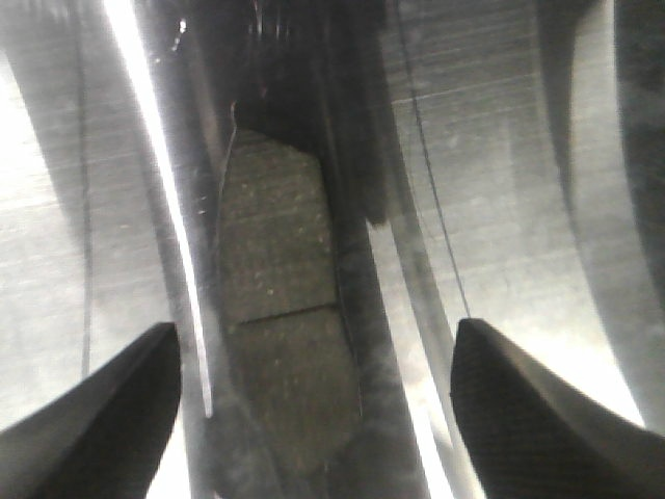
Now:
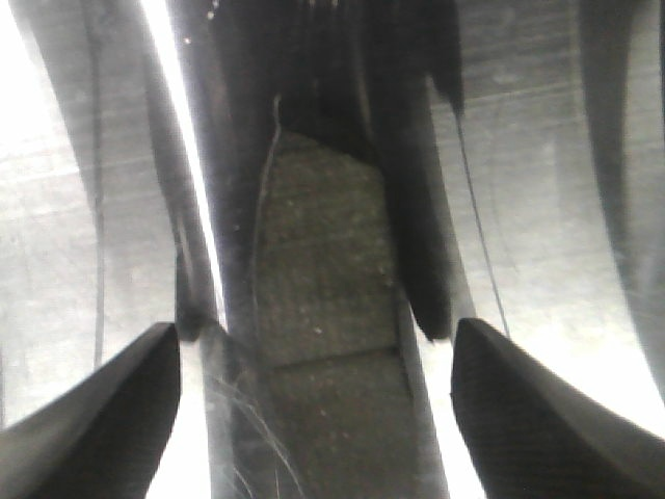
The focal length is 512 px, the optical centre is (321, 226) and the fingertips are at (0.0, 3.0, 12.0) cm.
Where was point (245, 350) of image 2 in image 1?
[212, 317]
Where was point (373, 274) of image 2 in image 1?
[314, 243]
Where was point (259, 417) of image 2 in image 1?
[225, 376]
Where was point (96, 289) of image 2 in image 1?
[82, 267]
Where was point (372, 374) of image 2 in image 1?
[316, 327]
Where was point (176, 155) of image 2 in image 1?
[147, 153]
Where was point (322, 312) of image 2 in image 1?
[273, 276]
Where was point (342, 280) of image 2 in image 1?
[288, 248]
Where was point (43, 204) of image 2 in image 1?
[37, 196]
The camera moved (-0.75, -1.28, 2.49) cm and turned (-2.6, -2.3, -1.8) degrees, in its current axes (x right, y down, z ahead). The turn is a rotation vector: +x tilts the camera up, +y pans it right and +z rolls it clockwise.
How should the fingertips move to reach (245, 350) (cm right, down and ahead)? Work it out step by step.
Match in image 1: (212, 317)
Lens distortion: small
With the camera's turn undone = (212, 317) rotated by (2.6, 2.3, 1.8) degrees = (232, 290)
Shift in y = 290 - 350 = -60 px
Pixels from centre = 290 - 226 = 64 px
Depth = (focal length * move down - pixels from centre * move ahead) / shift = (512 * (-1.28) - 64 * 2.49) / (-60) = (-655.36 - 159.36) / (-60) = -814.72 / (-60) = 13.6 cm
Right of the camera = (x - centre x) * depth / focal length = (245 - 321) * 13.6 / 512 = -2.0 cm
Down from the camera = (y - centre y) * depth / focal length = (350 - 226) * 13.6 / 512 = 3.3 cm
Offset = (right, down, depth) - fingertips = (-2.0, 3.3, 13.6) - (0.0, 3.0, 12.0) = (-2.0, 0.3, 1.6) cm
Between the fingers? maybe
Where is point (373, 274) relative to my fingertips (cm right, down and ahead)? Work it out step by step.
Match in image 1: (314, 243)
Lens distortion: small
With the camera's turn undone = (314, 243) rotated by (2.6, 2.3, 1.8) degrees = (334, 220)
Shift in y = 220 - 274 = -54 px
Pixels from centre = 220 - 226 = -6 px
Depth = (focal length * move down - pixels from centre * move ahead) / shift = (512 * (-1.28) - (-6) * 2.49) / (-54) = (-655.36 - (-14.94)) / (-54) = -640.42 / (-54) = 11.9 cm
Right of the camera = (x - centre x) * depth / focal length = (373 - 321) * 11.9 / 512 = 1.2 cm
Down from the camera = (y - centre y) * depth / focal length = (274 - 226) * 11.9 / 512 = 1.1 cm
Offset = (right, down, depth) - fingertips = (1.2, 1.1, 11.9) - (0.0, 3.0, 12.0) = (1.2, -1.9, -0.1) cm
Between the fingers? no
